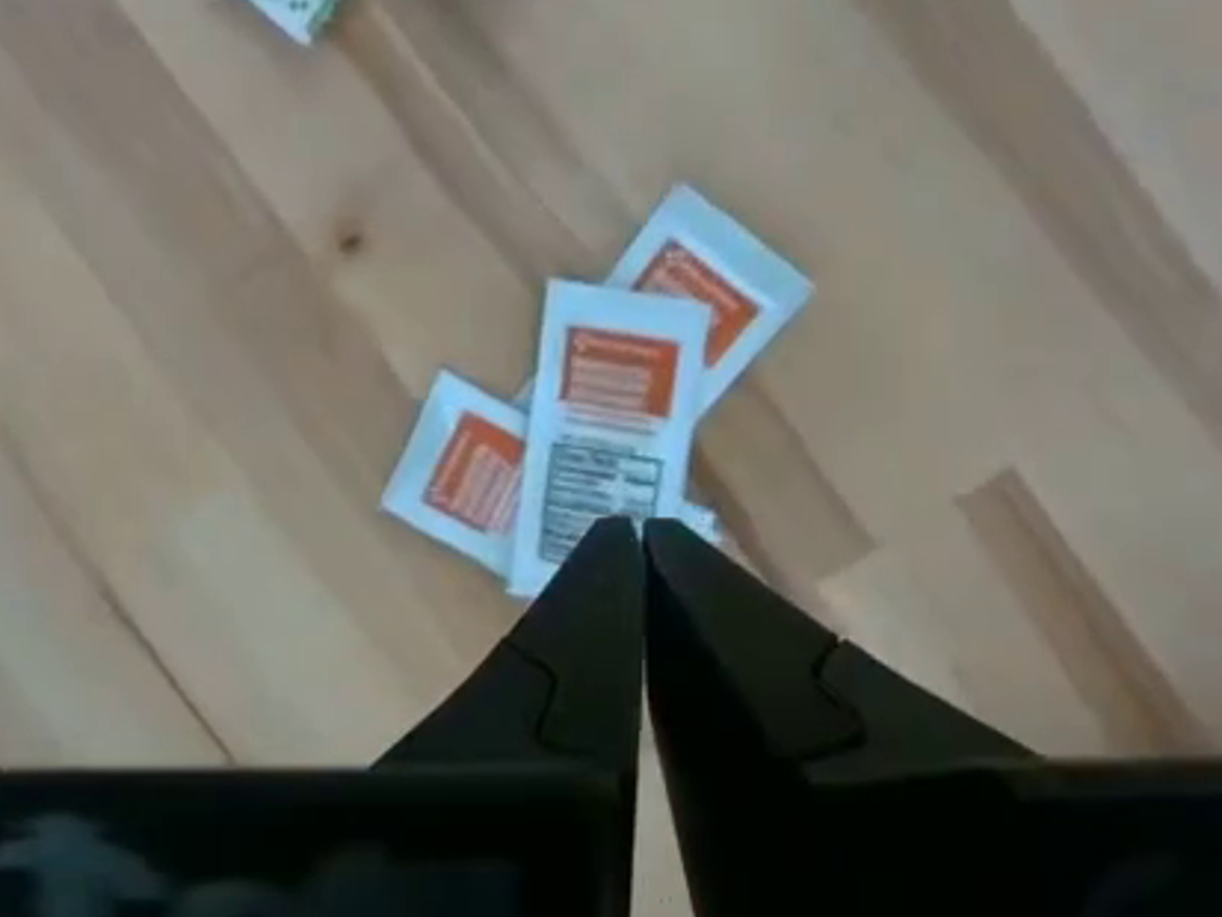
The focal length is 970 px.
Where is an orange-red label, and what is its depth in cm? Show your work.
Pixel: (619, 365)
Edges: (566, 366), (672, 381)
Size in the image = sqrt((672 - 566)**2 + (381 - 366)**2) = 107 px
Physical size ~ 2.1 cm
Distance from the camera = focal length * physical size / size in the image = 970 * 2.1 / 107 = 19.0 cm
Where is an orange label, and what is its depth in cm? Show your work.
Pixel: (679, 276)
Edges: (653, 257), (735, 338)
Size in the image = sqrt((735 - 653)**2 + (338 - 257)**2) = 115 px
Physical size ~ 2.2 cm
Distance from the camera = focal length * physical size / size in the image = 970 * 2.2 / 115 = 18.6 cm
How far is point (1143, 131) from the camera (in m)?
0.16
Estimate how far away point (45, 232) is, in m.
0.21
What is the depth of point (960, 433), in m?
0.18
